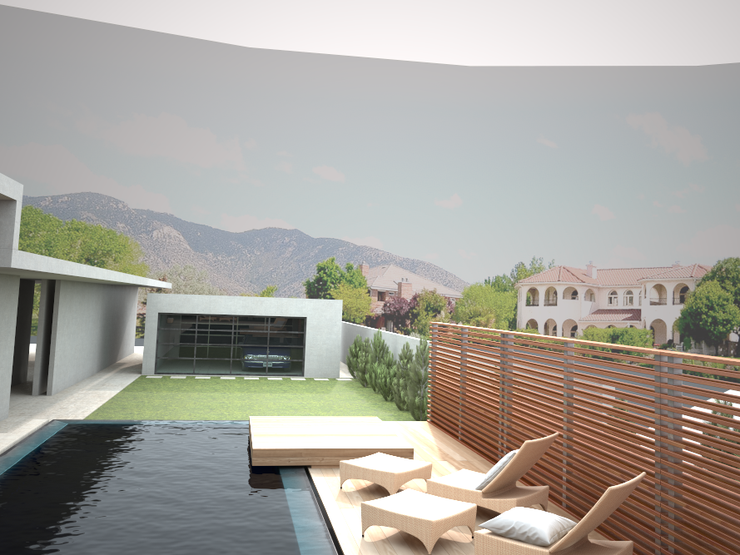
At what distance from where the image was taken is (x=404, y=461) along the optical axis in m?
8.48

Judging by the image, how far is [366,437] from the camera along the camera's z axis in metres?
10.1

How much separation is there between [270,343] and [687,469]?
71.1 ft

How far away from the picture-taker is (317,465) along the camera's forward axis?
364 inches

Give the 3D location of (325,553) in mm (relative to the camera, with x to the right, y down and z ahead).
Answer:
(-359, 2255, 6198)

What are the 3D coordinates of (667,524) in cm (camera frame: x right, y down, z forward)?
(238, 197, 599)

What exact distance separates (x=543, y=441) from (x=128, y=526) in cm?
388

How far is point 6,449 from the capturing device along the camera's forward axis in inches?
388

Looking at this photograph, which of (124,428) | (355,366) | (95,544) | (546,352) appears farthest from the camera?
(355,366)

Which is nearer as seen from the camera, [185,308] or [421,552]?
[421,552]

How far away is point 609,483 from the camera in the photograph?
22.9 feet

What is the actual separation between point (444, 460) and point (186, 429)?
13.6 ft

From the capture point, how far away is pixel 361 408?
19.0m

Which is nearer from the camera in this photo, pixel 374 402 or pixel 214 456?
pixel 214 456

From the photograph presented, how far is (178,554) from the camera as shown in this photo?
6.08m

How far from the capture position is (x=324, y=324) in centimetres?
2665

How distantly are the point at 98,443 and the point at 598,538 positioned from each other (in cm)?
677

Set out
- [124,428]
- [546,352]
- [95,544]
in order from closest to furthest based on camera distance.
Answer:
[95,544], [546,352], [124,428]

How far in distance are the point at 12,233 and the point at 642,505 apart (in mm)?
8510

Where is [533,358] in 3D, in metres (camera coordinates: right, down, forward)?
(1.89, 0.93, 8.57)

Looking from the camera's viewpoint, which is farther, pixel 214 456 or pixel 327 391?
pixel 327 391

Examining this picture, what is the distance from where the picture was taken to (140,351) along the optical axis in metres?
35.6

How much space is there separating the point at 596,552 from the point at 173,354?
2191 centimetres
